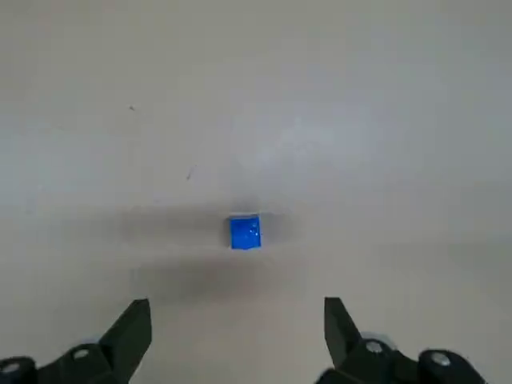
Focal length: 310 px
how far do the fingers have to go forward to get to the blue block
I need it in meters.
~0.166 m
